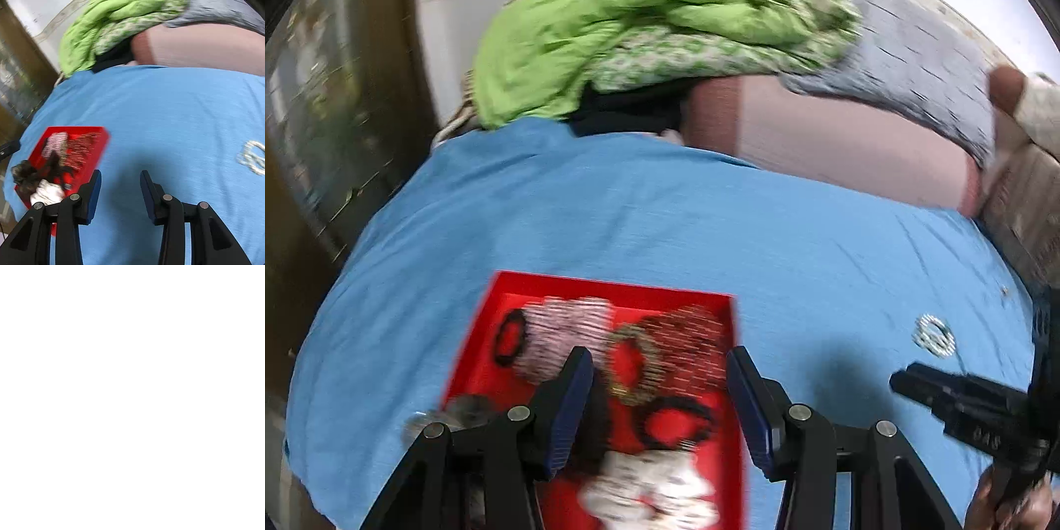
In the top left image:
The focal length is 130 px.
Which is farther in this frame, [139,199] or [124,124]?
[124,124]

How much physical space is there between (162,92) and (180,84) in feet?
0.21

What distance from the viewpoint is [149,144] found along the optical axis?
0.749 ft

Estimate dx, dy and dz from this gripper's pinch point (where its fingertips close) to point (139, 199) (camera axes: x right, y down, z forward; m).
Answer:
(0.024, 0.055, 0.043)

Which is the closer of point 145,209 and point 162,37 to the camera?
point 145,209

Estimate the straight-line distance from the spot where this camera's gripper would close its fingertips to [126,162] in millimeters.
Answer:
94

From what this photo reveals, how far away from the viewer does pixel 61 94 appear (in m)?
0.55

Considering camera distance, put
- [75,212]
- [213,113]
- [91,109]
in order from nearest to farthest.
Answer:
[75,212]
[213,113]
[91,109]

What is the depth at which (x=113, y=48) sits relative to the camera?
0.50m

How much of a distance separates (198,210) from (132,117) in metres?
0.25

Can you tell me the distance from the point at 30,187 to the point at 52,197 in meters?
0.10

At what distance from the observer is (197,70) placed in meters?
0.35

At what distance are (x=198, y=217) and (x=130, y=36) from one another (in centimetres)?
60.5

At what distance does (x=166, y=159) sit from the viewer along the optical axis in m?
0.20

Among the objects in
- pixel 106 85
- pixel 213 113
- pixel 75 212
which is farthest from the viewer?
pixel 106 85

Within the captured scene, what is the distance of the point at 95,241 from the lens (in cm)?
13.3

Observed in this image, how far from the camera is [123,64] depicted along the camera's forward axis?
542mm

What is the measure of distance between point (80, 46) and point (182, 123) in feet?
2.00

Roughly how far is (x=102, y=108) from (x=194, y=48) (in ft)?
1.31

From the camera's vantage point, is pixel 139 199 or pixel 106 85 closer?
pixel 139 199

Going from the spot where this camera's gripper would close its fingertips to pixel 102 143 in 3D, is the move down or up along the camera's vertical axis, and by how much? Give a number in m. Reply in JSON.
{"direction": "up", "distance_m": 0.022}

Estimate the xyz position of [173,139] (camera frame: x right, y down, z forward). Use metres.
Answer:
(0.074, 0.012, 0.219)

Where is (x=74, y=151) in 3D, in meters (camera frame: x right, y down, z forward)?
(-0.116, 0.038, 0.230)

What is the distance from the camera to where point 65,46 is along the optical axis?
1.731 feet

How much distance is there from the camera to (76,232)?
44 millimetres

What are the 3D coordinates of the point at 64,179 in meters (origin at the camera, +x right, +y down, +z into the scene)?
(-0.142, 0.098, 0.219)

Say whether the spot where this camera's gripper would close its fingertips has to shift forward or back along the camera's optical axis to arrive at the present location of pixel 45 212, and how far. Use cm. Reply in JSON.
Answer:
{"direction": "back", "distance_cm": 7.4}
